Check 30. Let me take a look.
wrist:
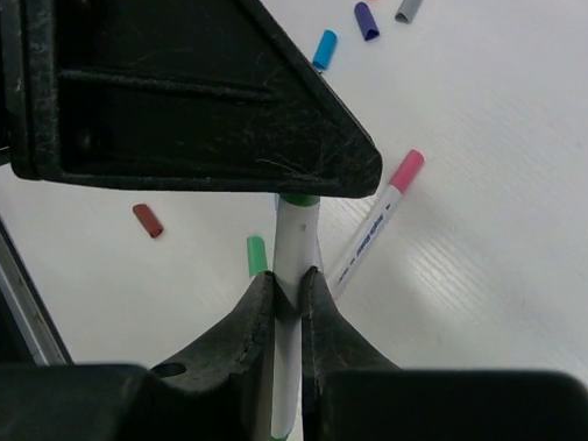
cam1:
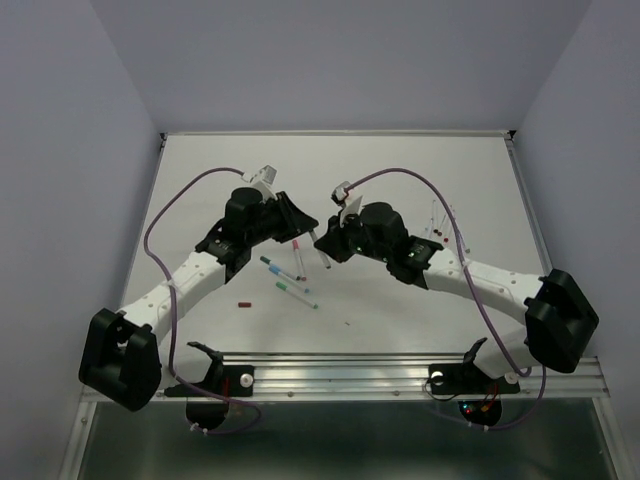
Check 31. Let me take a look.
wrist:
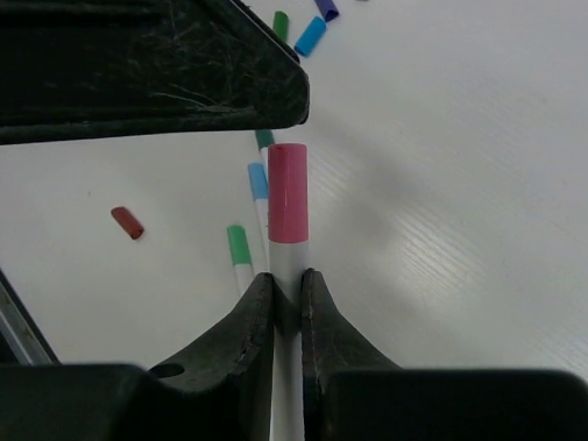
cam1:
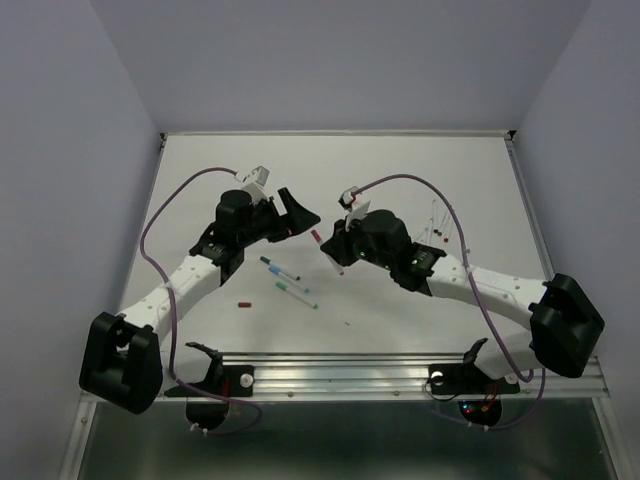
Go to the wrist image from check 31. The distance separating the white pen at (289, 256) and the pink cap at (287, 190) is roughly 0.8 inches.
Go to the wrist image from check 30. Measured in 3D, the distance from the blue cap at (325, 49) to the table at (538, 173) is 7.3 inches.
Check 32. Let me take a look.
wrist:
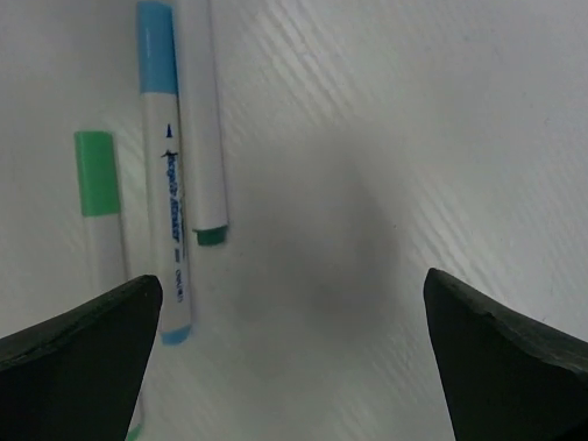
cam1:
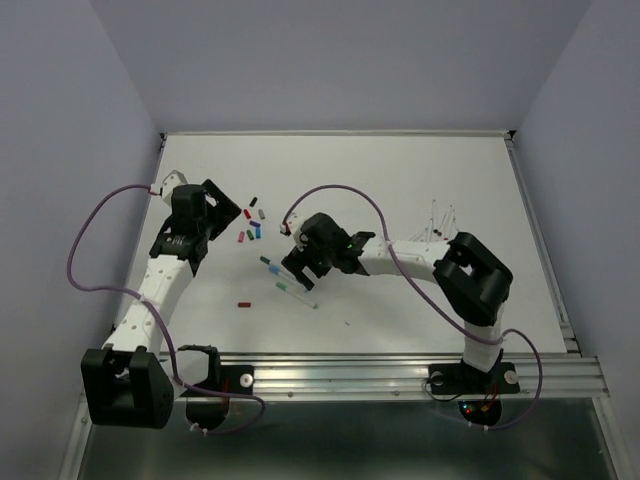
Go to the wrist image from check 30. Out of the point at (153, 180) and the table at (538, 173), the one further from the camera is the table at (538, 173).
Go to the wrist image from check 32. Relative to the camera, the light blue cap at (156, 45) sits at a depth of 6.3 inches.
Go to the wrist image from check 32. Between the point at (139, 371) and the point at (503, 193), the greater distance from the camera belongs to the point at (503, 193).
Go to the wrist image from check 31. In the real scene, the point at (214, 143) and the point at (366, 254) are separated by 6.0 inches, point to point.
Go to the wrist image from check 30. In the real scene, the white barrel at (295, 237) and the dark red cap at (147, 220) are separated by 10.3 inches, point to point.
